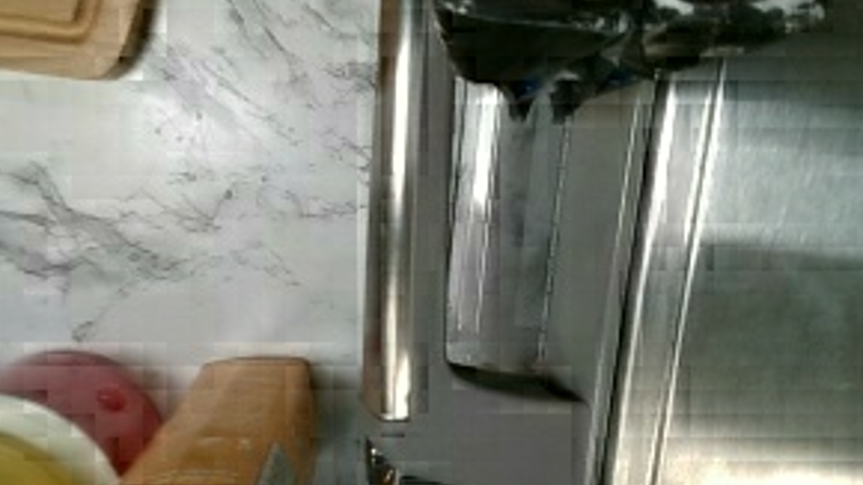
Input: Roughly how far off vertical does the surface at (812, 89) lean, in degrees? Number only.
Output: 89
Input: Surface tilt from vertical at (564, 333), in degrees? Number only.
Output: 24
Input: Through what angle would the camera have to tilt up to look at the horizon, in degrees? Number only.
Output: 80
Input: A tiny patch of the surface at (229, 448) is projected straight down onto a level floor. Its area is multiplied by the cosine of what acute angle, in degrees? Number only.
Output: 88
